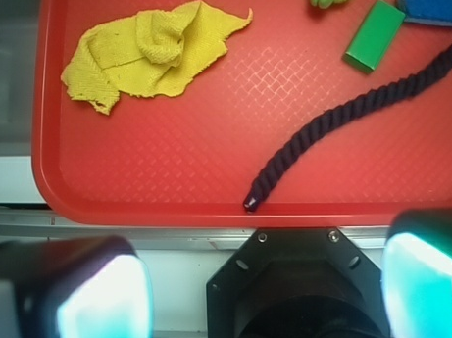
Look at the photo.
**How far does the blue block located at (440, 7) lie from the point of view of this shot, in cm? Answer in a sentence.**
From where the picture was taken, the blue block located at (440, 7) is about 27.5 cm away.

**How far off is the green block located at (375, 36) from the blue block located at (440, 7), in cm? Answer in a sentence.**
The blue block located at (440, 7) and the green block located at (375, 36) sit about 6.6 cm from each other.

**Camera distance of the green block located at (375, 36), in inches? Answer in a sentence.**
The z-distance from the camera to the green block located at (375, 36) is 10.8 in.

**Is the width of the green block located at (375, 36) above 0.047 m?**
nope

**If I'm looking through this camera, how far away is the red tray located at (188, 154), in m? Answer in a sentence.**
Seen from the camera, the red tray located at (188, 154) lies at a depth of 0.279 m.

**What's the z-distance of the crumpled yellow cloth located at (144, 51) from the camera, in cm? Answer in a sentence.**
The crumpled yellow cloth located at (144, 51) sits 25.5 cm from the camera.

